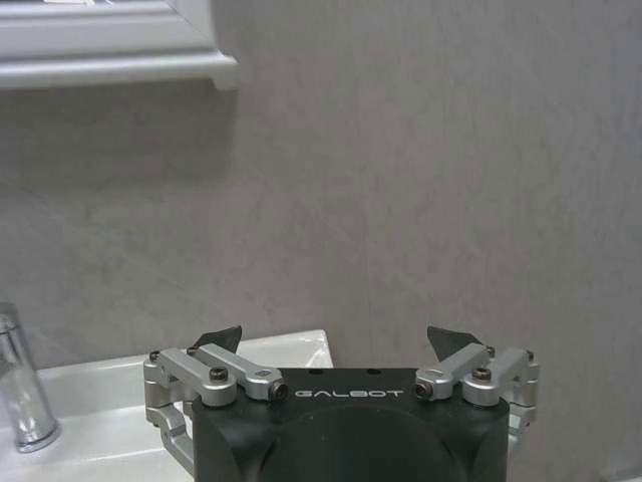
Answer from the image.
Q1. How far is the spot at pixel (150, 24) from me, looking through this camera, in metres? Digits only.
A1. 0.40

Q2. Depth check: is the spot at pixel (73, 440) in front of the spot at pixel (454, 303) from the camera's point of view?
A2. Yes.

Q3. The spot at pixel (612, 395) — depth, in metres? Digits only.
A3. 0.74

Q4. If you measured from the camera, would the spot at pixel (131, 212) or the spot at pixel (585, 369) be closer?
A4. spot at pixel (131, 212)

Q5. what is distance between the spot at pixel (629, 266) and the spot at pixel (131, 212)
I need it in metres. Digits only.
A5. 0.83

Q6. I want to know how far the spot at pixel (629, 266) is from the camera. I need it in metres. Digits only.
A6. 0.69

